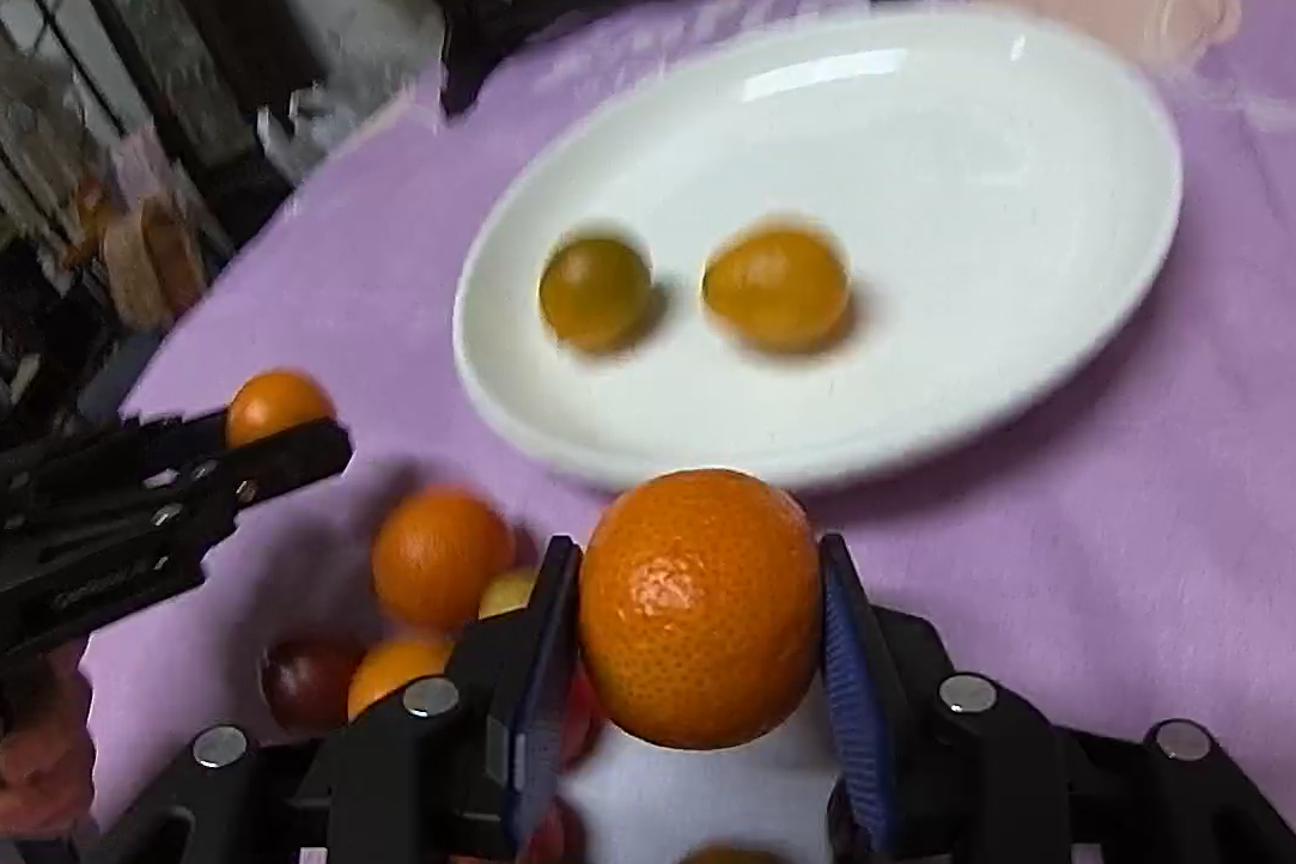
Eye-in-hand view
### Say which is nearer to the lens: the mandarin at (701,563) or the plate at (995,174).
The mandarin is in front.

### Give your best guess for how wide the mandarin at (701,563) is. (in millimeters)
35 millimeters

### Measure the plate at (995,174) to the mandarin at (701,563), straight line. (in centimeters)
approx 20.3 centimeters

